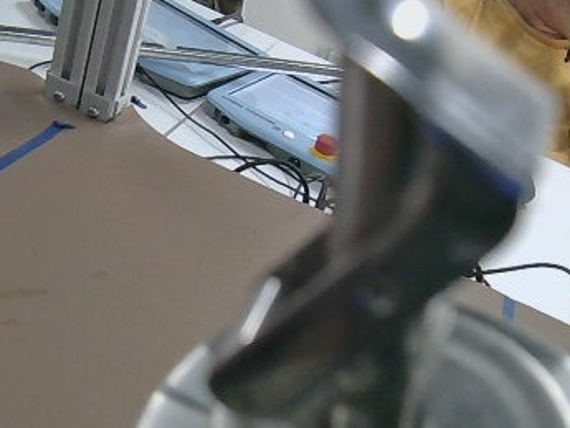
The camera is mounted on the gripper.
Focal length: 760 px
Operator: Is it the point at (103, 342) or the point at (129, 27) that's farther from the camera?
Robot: That's the point at (129, 27).
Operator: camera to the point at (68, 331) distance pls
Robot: Somewhere near 44.3 cm.
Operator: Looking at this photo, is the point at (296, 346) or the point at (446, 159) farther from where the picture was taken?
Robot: The point at (296, 346), by depth.
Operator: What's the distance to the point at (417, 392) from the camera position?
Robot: About 13.9 cm.
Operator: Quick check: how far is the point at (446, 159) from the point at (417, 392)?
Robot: Roughly 5.1 cm.
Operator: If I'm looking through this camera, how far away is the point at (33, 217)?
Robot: Roughly 52.2 cm.
